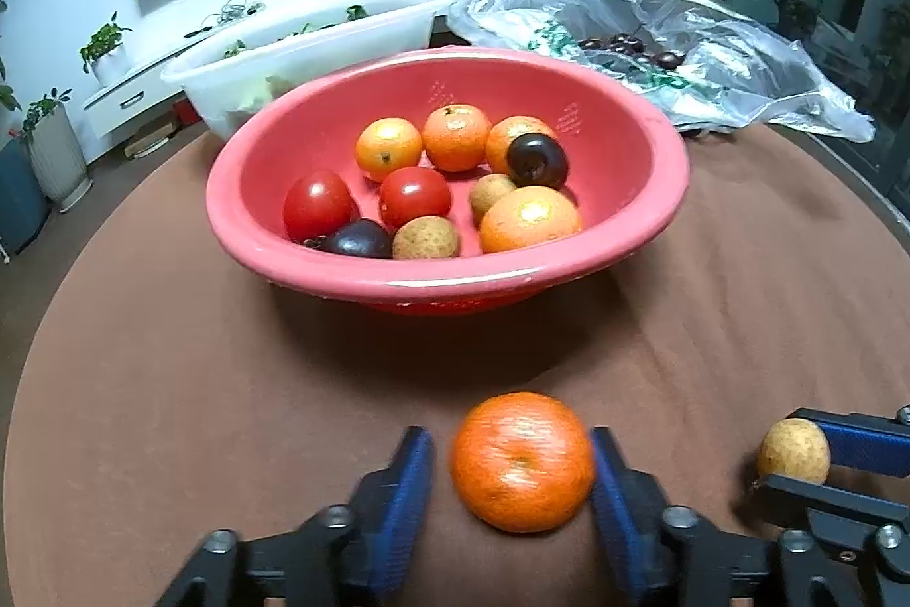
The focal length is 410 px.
1. To get to the red tomato at x=319, y=203 in this view, which way must the orange at x=521, y=464 slide, left or right?
left
2. Moving the red bowl at x=627, y=158 horizontally to reach the red tomato at x=319, y=203: right or left?
left
3. Camera-relative depth: does the orange at x=521, y=464 move closer or farther to get to the red tomato at x=319, y=203?
farther
4. Vertically in the frame, which direction is the red bowl at x=627, y=158 from the orange at x=521, y=464: down or up?
up
5. to bring the orange at x=521, y=464 to the red bowl at x=627, y=158, closer to camera or farther from camera?
farther
6. Is the orange at x=521, y=464 narrower than a width of 8 cm?
yes
